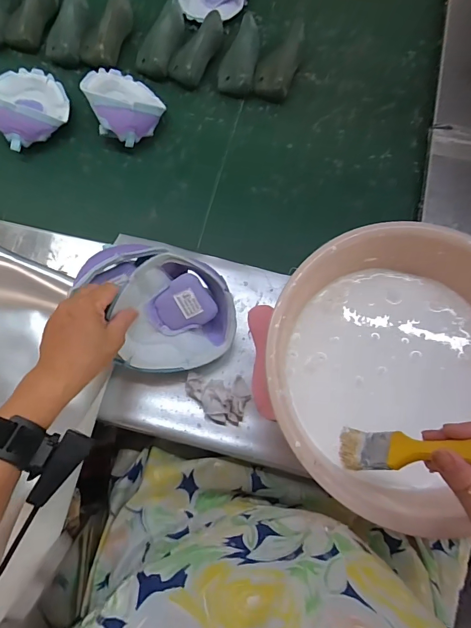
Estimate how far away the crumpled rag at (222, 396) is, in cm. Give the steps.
Opposite edges: (187, 394), (251, 394)
Physical size ≈ 8.0 cm
Apparent size = 251 − 187 = 64 px
Focal length ≈ 390 px
Distance from the camera = focal length × physical size ÷ apparent size = 390 × 8.0 ÷ 64 = 48.8 cm
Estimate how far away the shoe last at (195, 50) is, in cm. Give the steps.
Opposite edges: (218, 12), (179, 83)
Physical size ≈ 14.1 cm
Apparent size = √((218 − 179)² + (83 − 12)²) = 81 px
Distance from the camera = focal length × physical size ÷ apparent size = 390 × 14.1 ÷ 81 = 67.9 cm
